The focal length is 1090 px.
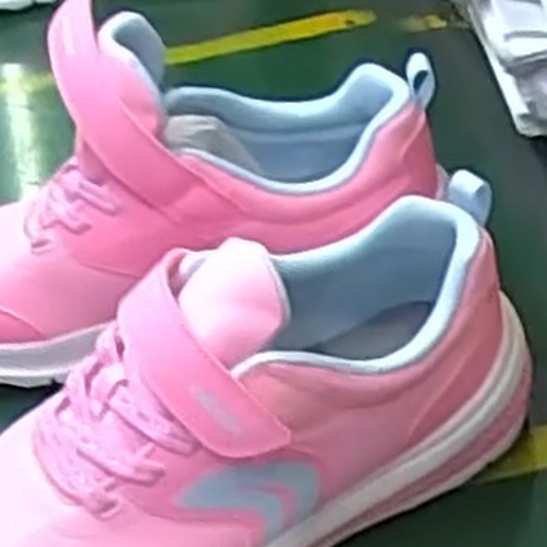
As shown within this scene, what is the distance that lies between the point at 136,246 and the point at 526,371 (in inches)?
6.83

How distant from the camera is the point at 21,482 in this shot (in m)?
0.40

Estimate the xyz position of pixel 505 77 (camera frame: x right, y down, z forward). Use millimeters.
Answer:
(120, -101, 558)

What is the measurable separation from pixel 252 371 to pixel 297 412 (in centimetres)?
2.4

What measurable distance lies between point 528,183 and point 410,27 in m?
0.16

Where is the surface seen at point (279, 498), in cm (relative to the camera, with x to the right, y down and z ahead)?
(0.2, 8.1, 40.5)

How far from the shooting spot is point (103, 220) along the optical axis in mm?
465

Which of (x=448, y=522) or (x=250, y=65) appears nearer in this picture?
(x=448, y=522)

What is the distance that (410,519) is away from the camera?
45.6 centimetres

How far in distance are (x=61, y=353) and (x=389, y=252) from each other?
0.16 metres

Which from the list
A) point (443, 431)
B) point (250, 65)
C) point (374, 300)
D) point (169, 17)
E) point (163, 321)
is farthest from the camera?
point (169, 17)

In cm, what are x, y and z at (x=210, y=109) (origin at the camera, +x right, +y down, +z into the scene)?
(-2.9, -7.5, 49.7)

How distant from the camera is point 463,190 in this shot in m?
0.41

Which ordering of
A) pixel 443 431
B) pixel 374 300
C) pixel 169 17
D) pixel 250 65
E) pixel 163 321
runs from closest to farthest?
pixel 163 321 < pixel 443 431 < pixel 374 300 < pixel 250 65 < pixel 169 17

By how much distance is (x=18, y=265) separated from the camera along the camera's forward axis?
1.580 ft

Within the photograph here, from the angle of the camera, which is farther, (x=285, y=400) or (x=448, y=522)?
(x=448, y=522)

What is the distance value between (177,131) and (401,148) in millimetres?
98

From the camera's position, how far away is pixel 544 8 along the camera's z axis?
0.53 metres

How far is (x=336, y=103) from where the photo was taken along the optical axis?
50.2 centimetres

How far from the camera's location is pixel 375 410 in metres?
0.41

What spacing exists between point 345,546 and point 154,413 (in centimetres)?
11.4

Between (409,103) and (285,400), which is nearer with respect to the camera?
(285,400)

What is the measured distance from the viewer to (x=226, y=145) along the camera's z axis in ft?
1.67
